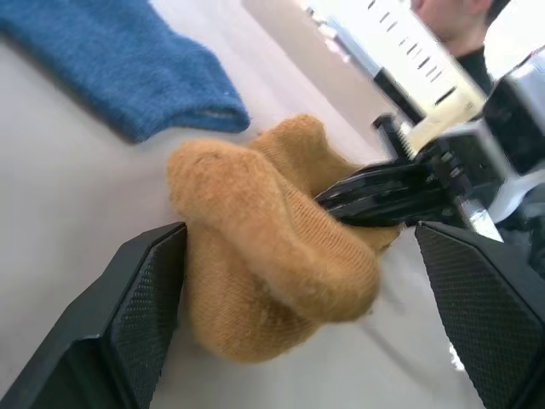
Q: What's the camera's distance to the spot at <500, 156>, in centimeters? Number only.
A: 17.5
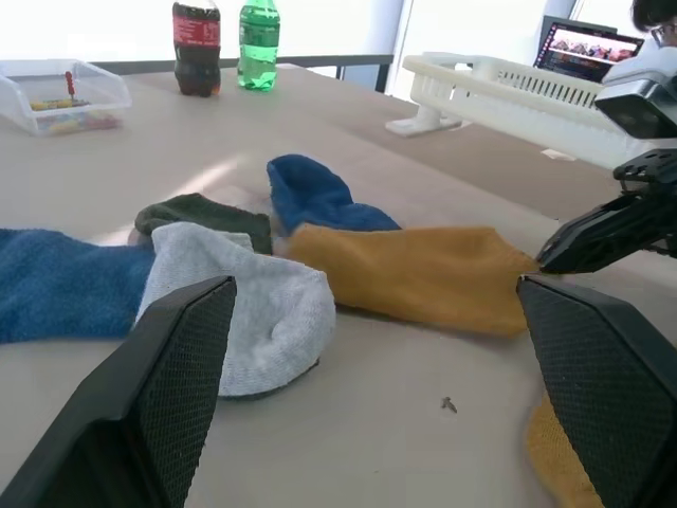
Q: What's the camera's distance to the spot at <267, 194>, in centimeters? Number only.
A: 37.1
